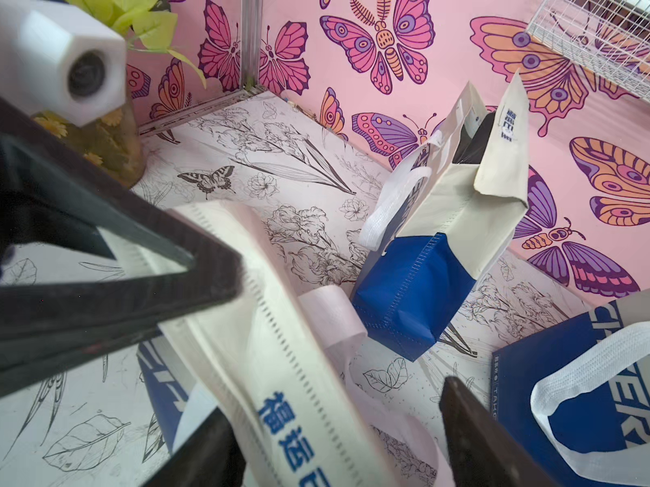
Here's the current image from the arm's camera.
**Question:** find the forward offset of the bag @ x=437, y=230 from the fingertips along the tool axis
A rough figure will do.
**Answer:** Around 18 centimetres forward.

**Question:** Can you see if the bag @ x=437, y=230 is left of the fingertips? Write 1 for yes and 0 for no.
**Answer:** 0

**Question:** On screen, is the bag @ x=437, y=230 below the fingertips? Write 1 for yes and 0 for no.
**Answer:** 0.

